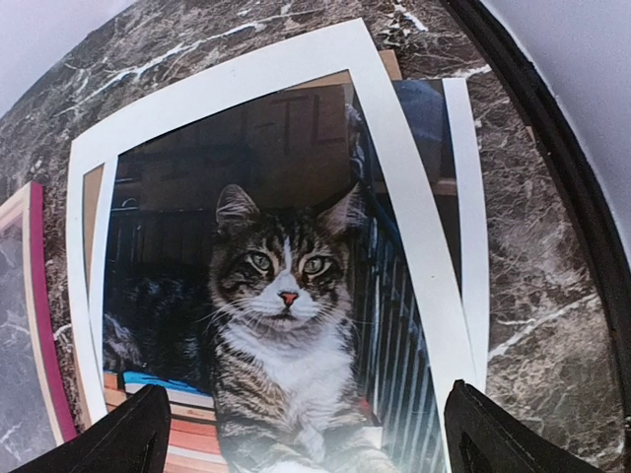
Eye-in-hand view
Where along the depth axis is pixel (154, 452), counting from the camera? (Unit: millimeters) The depth is 80 mm.
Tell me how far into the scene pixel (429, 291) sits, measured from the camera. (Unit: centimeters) About 18.4 cm from the camera.
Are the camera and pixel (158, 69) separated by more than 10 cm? yes
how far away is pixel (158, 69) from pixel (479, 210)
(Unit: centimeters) Looks like 30.0 cm.
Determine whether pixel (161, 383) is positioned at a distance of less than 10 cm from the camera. no
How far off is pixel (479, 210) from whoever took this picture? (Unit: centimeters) About 18.4 cm from the camera.
